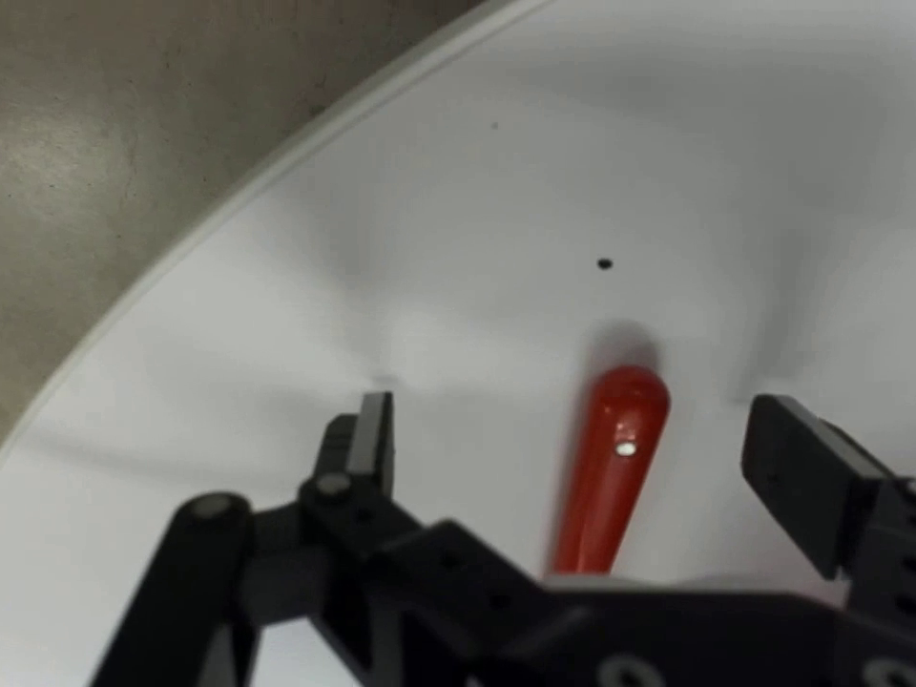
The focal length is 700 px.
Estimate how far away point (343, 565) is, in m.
0.103
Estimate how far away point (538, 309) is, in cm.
15.4
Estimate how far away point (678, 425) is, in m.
0.169
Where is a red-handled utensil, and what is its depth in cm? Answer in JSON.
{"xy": [612, 490], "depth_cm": 16.2}
